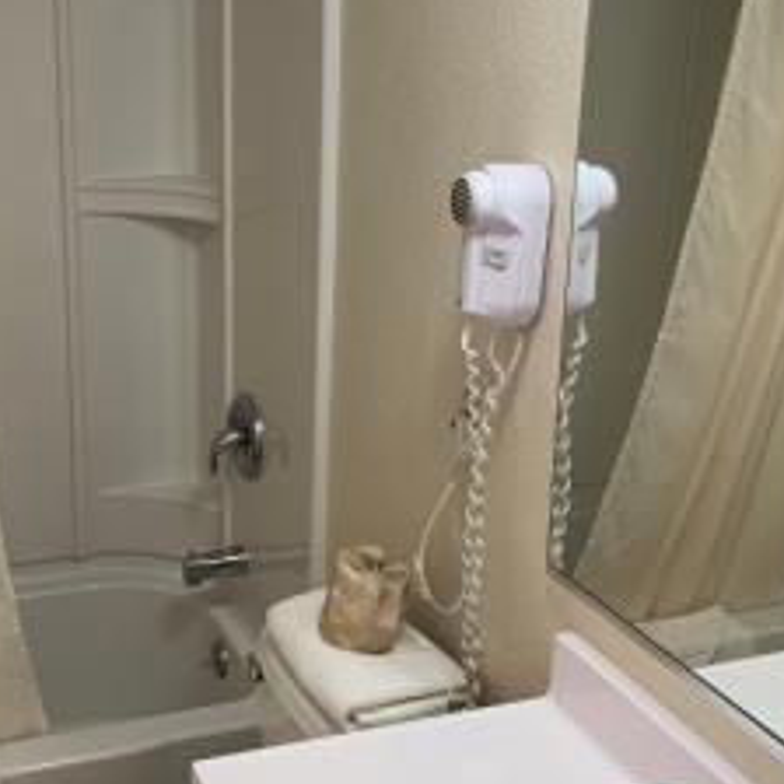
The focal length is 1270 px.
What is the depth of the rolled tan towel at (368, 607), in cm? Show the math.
Opposite edges: (364, 546), (364, 655)
Physical span ≈ 14.4 cm
Apparent span = 655 − 546 = 109 px
Distance = focal length × physical span / apparent span = 1270 × 14.4 / 109 = 167.8 cm
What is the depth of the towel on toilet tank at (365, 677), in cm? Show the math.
Opposite edges: (264, 619), (465, 702)
Physical span ≈ 27.8 cm
Apparent span = √((465 − 264)² + (702 − 619)²) = 217 px
Distance = focal length × physical span / apparent span = 1270 × 27.8 / 217 = 162.7 cm
